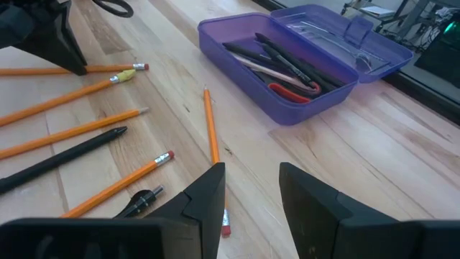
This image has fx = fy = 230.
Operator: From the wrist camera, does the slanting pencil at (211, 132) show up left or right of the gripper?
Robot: Left, as far as I can tell.
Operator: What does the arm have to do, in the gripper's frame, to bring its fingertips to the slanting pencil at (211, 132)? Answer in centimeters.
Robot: The gripper should go 3.2 cm left, 3.3 cm down and 13.7 cm forward.
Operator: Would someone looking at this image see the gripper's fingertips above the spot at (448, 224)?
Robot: Yes.
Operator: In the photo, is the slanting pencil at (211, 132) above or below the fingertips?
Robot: In the photo, the slanting pencil at (211, 132) is above the fingertips.
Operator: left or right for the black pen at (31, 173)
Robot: Pretty sure it's left.
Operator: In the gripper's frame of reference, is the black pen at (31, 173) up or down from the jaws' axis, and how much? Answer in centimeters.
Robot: The gripper's vertical error to the black pen at (31, 173), expressed in its own frame, is 4.5 cm down.
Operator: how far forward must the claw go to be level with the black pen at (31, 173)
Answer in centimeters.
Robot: 7.3 cm along the approach axis.
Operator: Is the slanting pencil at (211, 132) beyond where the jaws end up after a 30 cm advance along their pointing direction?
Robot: No
